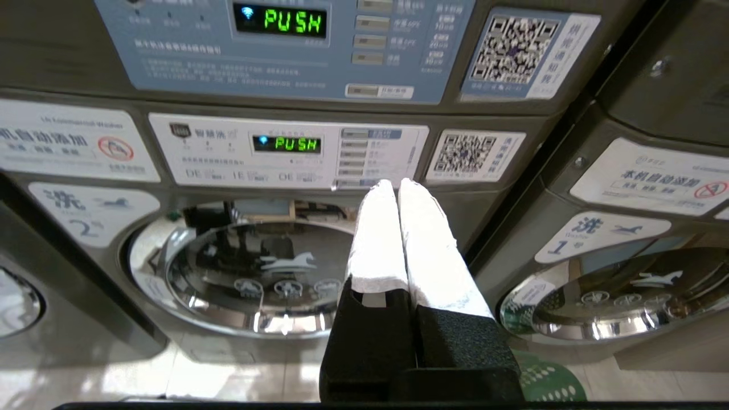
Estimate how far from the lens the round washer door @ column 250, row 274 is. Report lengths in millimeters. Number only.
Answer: 669
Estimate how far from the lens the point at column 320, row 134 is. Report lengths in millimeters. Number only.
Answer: 383
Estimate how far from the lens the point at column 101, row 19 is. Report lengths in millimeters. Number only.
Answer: 276
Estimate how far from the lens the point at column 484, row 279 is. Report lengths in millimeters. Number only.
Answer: 742
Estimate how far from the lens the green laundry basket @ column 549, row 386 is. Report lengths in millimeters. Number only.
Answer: 999
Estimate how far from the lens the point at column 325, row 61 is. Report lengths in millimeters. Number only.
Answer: 314
